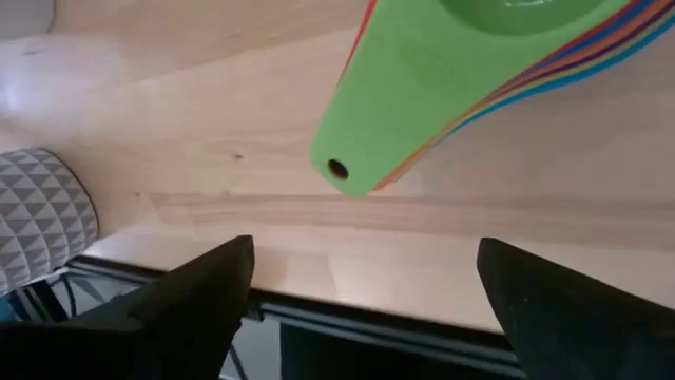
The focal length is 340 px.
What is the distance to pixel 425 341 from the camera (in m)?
0.227

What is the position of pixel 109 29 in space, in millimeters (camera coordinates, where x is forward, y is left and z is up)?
(247, 167, 116)

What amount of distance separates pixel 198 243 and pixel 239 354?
0.430 feet

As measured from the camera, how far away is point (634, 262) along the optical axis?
157 mm

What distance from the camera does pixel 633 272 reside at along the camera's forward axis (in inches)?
6.26

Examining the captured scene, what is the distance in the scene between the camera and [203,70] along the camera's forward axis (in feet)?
0.736

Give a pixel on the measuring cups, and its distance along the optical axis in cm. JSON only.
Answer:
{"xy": [464, 63], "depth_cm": 8.8}

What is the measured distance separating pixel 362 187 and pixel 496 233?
0.093m

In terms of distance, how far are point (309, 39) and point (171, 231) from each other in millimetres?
234

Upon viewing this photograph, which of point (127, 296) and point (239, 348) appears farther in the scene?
point (239, 348)

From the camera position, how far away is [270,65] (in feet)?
0.660

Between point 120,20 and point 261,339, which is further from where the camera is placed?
point 261,339

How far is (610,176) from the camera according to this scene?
0.149 metres

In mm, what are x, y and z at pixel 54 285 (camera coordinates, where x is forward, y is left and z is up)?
(533, 447, -152)

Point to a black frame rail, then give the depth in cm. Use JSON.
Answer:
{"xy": [348, 327], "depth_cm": 25.9}

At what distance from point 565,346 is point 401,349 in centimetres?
18.8

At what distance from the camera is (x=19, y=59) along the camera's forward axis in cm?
31.5

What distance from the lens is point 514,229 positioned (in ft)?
0.584

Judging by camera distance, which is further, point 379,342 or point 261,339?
point 261,339
